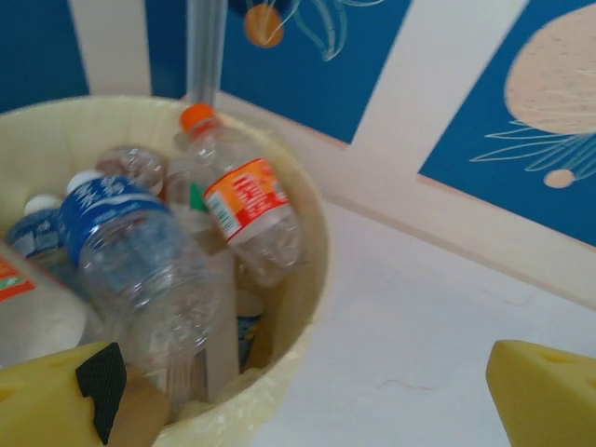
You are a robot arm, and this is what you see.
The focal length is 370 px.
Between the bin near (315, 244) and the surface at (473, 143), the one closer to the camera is the bin near (315, 244).
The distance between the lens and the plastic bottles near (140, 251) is 0.214m.
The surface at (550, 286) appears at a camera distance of 0.696m.
